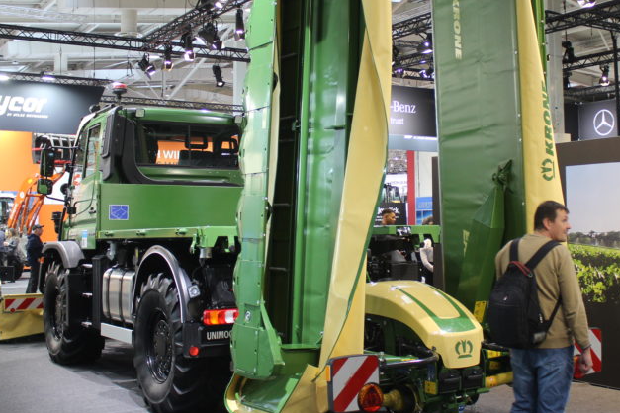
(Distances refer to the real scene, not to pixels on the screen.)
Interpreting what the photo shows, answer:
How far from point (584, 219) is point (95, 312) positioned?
4623 mm

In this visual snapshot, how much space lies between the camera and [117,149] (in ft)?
24.5

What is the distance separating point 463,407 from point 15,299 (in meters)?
7.11

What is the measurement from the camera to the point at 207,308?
5.77 meters

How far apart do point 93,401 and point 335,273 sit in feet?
10.9

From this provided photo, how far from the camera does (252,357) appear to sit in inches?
177

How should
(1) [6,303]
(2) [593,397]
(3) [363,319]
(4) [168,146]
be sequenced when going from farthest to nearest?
(1) [6,303]
(4) [168,146]
(2) [593,397]
(3) [363,319]

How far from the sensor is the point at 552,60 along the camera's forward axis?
1792cm

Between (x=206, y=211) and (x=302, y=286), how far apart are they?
3220mm

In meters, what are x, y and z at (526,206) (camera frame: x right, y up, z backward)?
(1.36, 0.00, -4.99)

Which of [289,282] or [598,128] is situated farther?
[598,128]

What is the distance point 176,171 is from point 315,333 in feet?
12.0

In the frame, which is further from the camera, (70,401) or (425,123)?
(425,123)

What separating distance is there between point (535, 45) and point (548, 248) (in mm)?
1555

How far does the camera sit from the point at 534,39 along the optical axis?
5.06 metres

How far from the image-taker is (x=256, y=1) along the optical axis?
4713mm

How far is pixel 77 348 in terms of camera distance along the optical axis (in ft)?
27.3

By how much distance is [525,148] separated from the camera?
5.02m

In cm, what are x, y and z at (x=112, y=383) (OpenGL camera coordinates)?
(-179, -161, -752)

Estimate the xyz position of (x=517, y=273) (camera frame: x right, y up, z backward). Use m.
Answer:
(1.09, -0.35, -4.17)

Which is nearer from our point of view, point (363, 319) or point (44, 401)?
point (363, 319)

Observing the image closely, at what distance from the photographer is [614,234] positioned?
22.6 ft

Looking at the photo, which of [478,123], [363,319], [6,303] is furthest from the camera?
[6,303]
